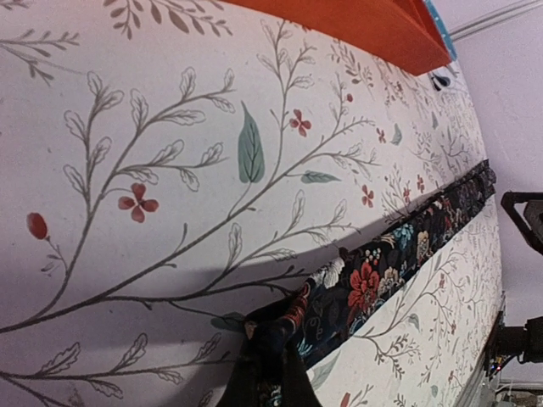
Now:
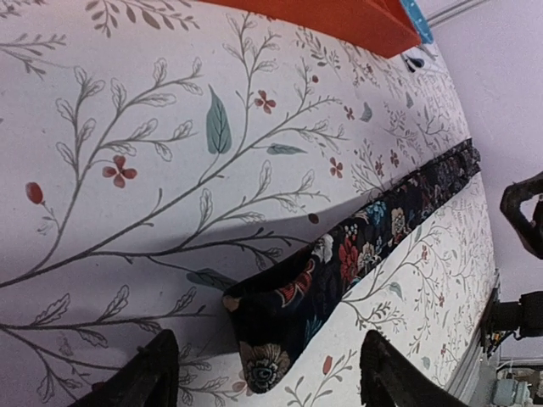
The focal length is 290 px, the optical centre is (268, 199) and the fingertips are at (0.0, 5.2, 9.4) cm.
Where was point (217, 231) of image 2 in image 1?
[246, 271]
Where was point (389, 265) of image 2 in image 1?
[410, 297]
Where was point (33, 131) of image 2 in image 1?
[37, 149]
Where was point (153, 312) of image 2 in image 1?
[173, 361]
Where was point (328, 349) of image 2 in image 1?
[347, 386]
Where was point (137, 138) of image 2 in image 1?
[160, 163]
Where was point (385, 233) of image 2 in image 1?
[410, 257]
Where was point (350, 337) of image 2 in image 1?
[369, 373]
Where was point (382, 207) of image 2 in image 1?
[409, 230]
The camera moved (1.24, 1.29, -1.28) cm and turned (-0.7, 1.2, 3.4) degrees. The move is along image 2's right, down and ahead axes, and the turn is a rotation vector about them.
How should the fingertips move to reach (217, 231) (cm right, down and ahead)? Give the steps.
In image 1: (246, 271)
Lens distortion: small
With the camera's turn undone = (246, 271) rotated by (0.7, -1.2, -3.4) degrees = (244, 269)
Parallax in y = 269 − 231 = 38 px
Pixels from centre = 269 − 199 = 70 px
Depth = (focal length × move down − pixels from centre × move ahead) ÷ parallax = (290 × 1.29 − 70 × (-1.28)) ÷ 38 = (374.1 − (-89.6)) ÷ 38 = 463.7 ÷ 38 = 12.2 cm
Right of the camera = (x − centre x) × depth ÷ focal length = (217 − 268) × 12.2 ÷ 290 = -2.1 cm
Down from the camera = (y − centre y) × depth ÷ focal length = (231 − 199) × 12.2 ÷ 290 = 1.3 cm
Offset = (right, down, depth) − fingertips = (-2.1, 1.3, 12.2) − (0.0, 5.2, 9.4) = (-2.1, -3.9, 2.8) cm
Would the fingertips close on that exact spot? no
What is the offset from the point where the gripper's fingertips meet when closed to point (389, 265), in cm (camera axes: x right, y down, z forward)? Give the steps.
In image 1: (410, 297)
Lens distortion: too large to triangulate
Depth ≈ 20.2 cm
Right of the camera ≈ 9.1 cm
Down from the camera ≈ 5.0 cm
Offset = (right, down, depth) − fingertips = (9.1, 5.0, 20.2) − (0.0, 5.2, 9.4) = (9.1, -0.2, 10.8) cm
Would the fingertips close on that exact spot? no
